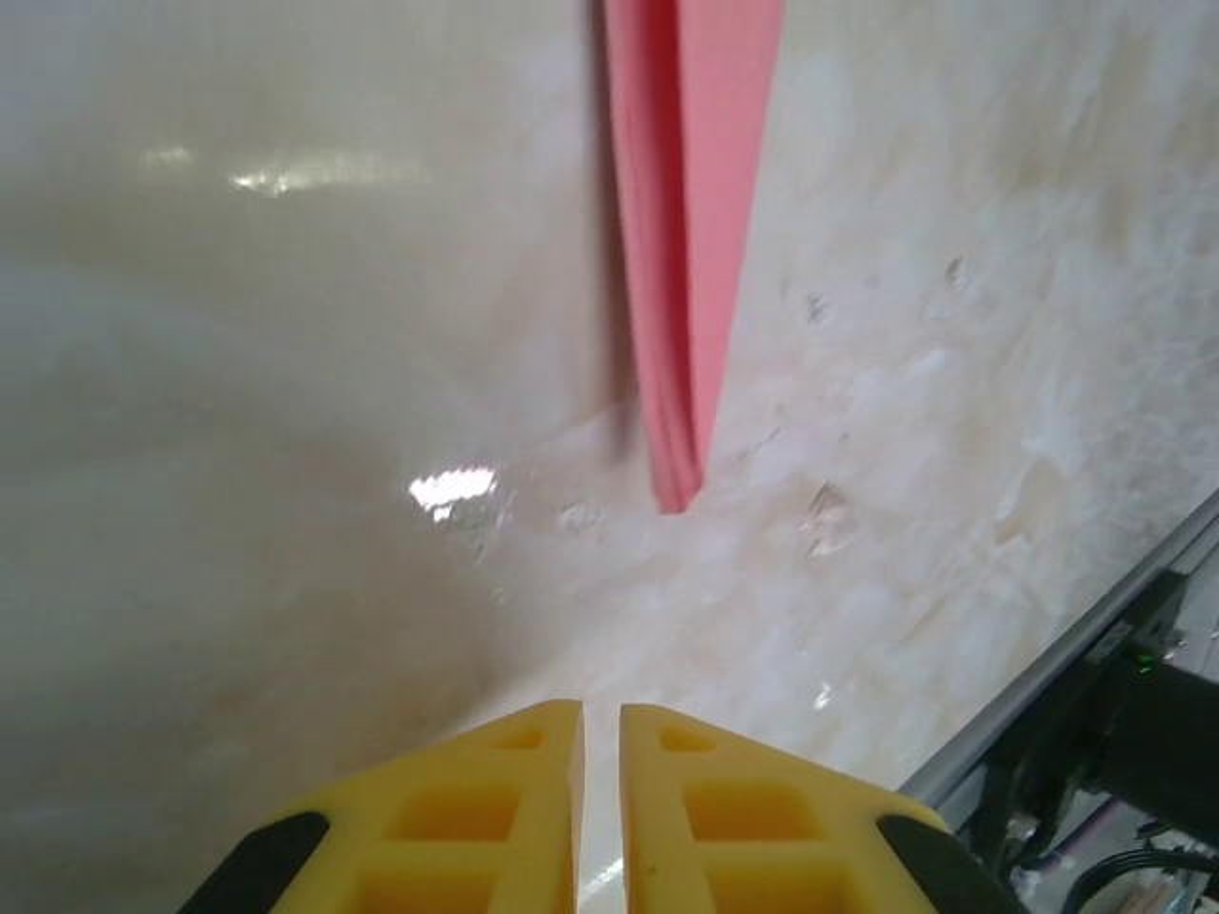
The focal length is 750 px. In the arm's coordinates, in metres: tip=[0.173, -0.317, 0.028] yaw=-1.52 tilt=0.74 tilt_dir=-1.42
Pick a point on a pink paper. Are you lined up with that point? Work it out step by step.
Pink paper: pixel (692, 61)
Where the gripper would land if lowered vertically: (529, 678)
Offset right in the image ≈ 0.023 m
Offset up in the image ≈ 0.078 m
Image right, in the arm's axes = (cos(yaw), sin(yaw)) = (cos(-1.52), sin(-1.52)) = (0.051, -0.999)
Image up, in the arm's axes = (-sin(yaw), cos(yaw)) = (0.999, 0.051)
Move = offset right · image right + offset up · image up = 0.023 · (0.051, -0.999) + 0.078 · (0.999, 0.051) = (0.079, -0.019) m
New position = tip + move = (0.173, -0.317) + (0.079, -0.019) = (0.252, -0.336) m
Length of the move = √(0.079² + (-0.019)²) = 0.081 m
Lined up (within 0.02 m)? 0.081 ≥ 0.02, so no
